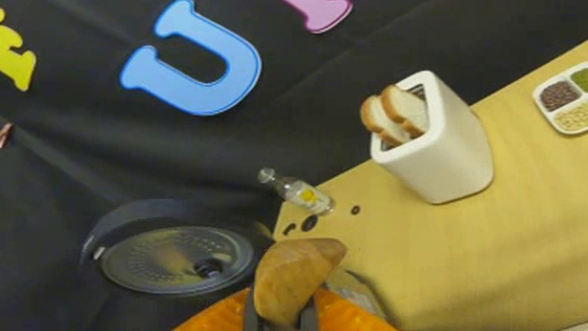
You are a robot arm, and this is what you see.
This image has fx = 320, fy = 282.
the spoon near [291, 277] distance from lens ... 4.7 inches.
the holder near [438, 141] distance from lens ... 15.2 inches.
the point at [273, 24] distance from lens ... 22.7 inches.
